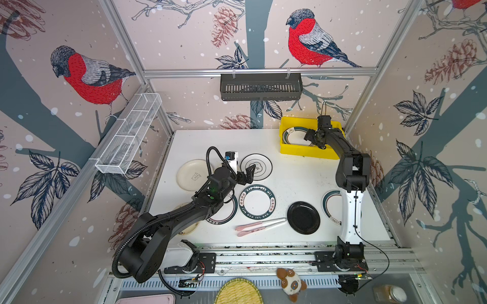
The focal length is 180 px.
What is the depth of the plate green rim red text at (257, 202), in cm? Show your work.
Actual size ~ 17.4 cm
Edges: (257, 184), (257, 219)
Size in pixels = 219 - 184 = 35 px
Depth = focal length * actual size / size in pixels = 180 * 17.4 / 35 = 89.5 cm
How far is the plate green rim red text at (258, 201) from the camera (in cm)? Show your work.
Actual size ~ 18.5 cm
Edges: (239, 201), (276, 201)
Size in pixels = 276 - 239 = 37 px
Depth = focal length * actual size / size in pixels = 180 * 18.5 / 37 = 90.0 cm
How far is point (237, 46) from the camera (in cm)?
90.1
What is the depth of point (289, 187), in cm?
97.7
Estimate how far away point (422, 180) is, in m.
0.707
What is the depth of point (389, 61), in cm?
90.4
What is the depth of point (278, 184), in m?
0.987
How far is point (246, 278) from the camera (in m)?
0.712
